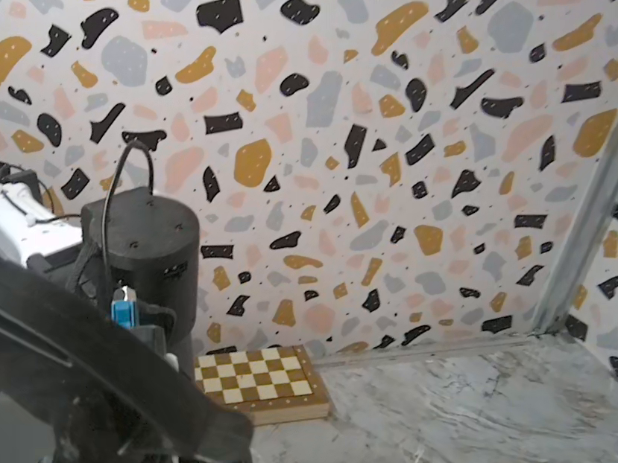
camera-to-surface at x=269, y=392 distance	0.72 m
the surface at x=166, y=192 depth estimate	0.71 m
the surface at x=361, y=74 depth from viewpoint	0.74 m
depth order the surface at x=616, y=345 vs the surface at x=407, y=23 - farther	the surface at x=616, y=345
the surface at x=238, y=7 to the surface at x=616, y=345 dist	0.75 m
